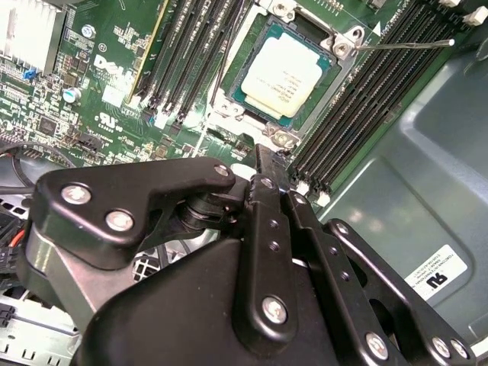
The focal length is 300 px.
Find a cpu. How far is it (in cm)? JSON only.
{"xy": [286, 74], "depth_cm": 19.5}
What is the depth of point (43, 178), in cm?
6.7
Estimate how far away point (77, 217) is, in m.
0.06
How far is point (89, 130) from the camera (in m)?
0.22
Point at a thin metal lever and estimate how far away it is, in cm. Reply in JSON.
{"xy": [404, 45], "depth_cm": 14.9}
